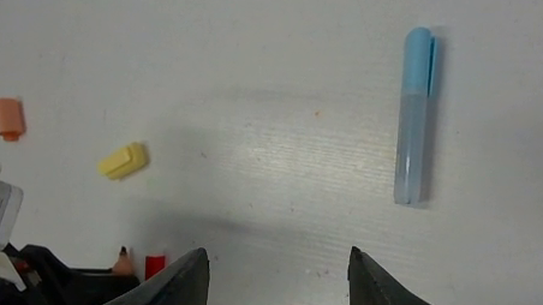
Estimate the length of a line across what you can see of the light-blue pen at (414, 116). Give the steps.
Physical span: about 11.7 cm
Endpoints: (408, 205), (422, 27)
Span in the image = sqrt((422 - 408)^2 + (205 - 27)^2) = 179 px
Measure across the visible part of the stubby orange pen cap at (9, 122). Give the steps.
Physical span: about 4.4 cm
Endpoints: (6, 99), (12, 140)
Span in the image = sqrt((12 - 6)^2 + (140 - 99)^2) = 41 px
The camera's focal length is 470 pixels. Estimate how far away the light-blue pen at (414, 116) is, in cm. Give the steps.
Depth = focal length * physical span / span in the image = 470 * 11.7 / 179 = 30.7 cm
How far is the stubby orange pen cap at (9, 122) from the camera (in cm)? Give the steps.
Depth = focal length * physical span / span in the image = 470 * 4.4 / 41 = 50.4 cm
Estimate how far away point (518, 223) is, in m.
0.297
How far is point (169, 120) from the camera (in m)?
0.421
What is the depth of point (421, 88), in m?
0.310
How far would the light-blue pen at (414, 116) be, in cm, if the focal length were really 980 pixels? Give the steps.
Depth = focal length * physical span / span in the image = 980 * 11.7 / 179 = 64.1 cm
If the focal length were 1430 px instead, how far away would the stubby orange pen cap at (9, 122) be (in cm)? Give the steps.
Depth = focal length * physical span / span in the image = 1430 * 4.4 / 41 = 153.5 cm
